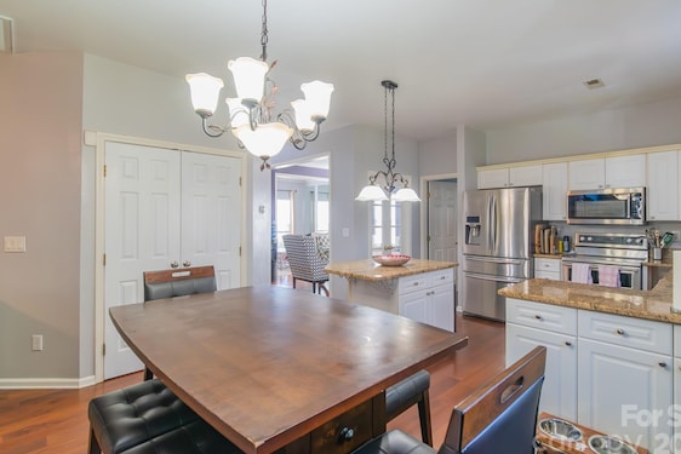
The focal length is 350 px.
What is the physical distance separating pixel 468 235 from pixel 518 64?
2.34 m

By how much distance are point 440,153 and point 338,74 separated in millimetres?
2859

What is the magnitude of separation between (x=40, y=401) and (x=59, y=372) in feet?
0.80

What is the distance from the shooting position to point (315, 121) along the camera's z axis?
193cm

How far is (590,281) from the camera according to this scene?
12.3ft

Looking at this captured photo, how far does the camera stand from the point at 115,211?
3.00 metres

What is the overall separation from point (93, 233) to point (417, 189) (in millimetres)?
4289

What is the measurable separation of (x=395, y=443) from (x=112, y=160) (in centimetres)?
296

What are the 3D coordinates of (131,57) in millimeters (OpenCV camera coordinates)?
(-1661, -1360, 2882)

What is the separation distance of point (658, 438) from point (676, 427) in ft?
0.35

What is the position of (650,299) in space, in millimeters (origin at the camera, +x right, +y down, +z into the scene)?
(1703, 398, 1865)

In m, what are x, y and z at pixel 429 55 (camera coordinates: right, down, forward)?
(0.71, -1.37, 2.74)

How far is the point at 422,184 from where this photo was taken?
5.70 meters

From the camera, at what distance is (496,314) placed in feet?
14.3

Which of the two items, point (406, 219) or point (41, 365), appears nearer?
point (41, 365)

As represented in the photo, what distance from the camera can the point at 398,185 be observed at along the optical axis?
544cm

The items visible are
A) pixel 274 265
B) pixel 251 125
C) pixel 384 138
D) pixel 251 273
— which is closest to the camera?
pixel 251 125

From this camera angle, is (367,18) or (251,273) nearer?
(367,18)

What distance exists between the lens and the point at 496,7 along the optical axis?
82.8 inches

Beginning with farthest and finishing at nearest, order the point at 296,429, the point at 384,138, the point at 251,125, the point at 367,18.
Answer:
1. the point at 384,138
2. the point at 367,18
3. the point at 251,125
4. the point at 296,429

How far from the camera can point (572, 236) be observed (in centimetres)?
431

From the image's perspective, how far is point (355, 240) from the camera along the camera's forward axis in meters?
4.72

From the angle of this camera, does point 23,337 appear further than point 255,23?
Yes
